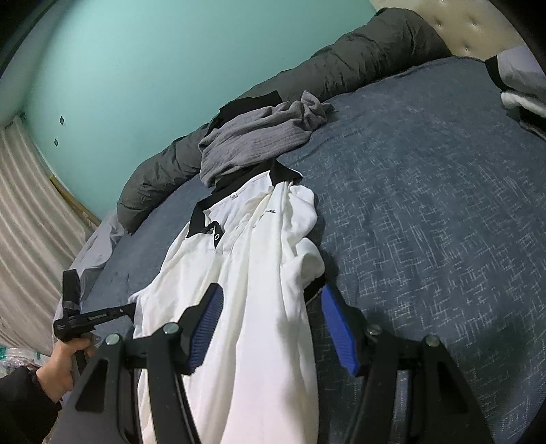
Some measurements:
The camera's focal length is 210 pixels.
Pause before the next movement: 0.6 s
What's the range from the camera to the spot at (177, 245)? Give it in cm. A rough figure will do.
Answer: 42 centimeters
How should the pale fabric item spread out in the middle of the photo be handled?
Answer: It should be grasped gently by an edge and lifted slowly, so that the soft material is not stretched or creased.
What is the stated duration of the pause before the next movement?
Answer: The stated pause lasts 0.6 s.
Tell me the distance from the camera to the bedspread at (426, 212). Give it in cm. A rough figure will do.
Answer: 17 centimeters
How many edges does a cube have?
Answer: A cube has twelve edges.
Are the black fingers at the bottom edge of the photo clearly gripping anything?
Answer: No, those fingers are spread apart and do not appear to be gripping anything.
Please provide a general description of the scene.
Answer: The photo shows a bedroom with a bed covered in dark grey fabric, set against a teal wall with a light curtain to the left. A white cloth item with dark trim lies across the bed, with a folded grey fabric item and a puffy dark grey bundle beyond it. A person's hand is visible at the left, holding a black device.
